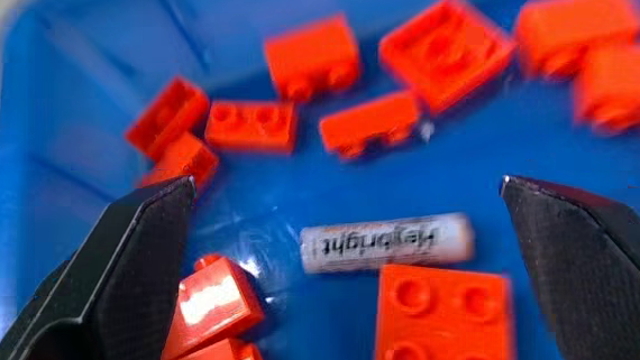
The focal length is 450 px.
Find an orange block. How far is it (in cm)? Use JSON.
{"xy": [445, 326], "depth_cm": 11.3}
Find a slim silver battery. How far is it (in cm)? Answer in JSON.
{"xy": [439, 239], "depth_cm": 12.9}
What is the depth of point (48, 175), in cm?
12.9
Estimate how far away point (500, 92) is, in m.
0.15
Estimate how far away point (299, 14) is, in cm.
16.5
